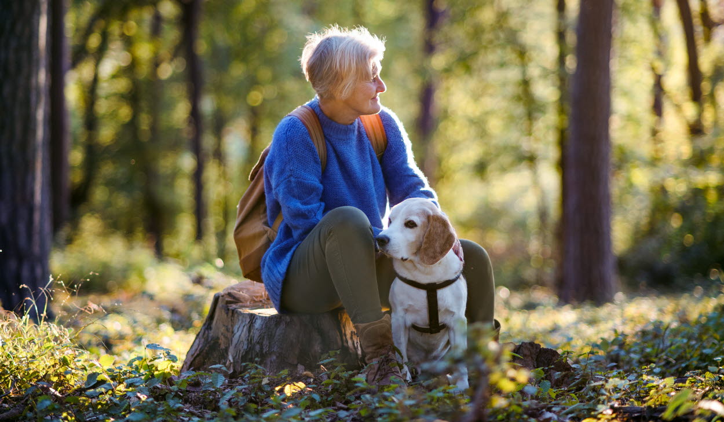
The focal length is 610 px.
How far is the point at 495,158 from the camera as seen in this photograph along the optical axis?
14.4 m

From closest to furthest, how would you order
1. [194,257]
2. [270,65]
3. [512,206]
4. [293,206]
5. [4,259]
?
1. [293,206]
2. [4,259]
3. [194,257]
4. [270,65]
5. [512,206]

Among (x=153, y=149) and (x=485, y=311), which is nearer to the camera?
(x=485, y=311)

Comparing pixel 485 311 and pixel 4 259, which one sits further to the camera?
pixel 4 259

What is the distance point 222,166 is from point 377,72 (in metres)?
19.3

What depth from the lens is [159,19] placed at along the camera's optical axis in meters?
19.6

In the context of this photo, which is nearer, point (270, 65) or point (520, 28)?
point (520, 28)

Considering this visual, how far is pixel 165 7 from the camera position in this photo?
20.9m

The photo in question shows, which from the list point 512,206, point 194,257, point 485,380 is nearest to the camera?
point 485,380

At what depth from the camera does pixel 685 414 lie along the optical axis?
8.54 ft

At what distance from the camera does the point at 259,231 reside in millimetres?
3928

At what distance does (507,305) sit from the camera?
1035 cm

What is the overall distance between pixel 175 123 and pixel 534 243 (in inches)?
509

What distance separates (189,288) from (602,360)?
5800 mm

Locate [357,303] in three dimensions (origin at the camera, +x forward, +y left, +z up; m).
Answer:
(3.33, 0.03, -0.50)

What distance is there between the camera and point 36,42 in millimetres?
5559

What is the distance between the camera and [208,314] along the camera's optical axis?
4.30m

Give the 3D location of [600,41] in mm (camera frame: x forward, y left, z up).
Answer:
(9156, -3558, 2525)

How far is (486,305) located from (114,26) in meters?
18.7

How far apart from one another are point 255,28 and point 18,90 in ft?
48.3

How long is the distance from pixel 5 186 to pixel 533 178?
12235 millimetres

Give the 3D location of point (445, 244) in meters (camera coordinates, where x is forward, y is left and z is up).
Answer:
(3.37, -0.46, -0.18)

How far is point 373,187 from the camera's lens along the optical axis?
3.89 m
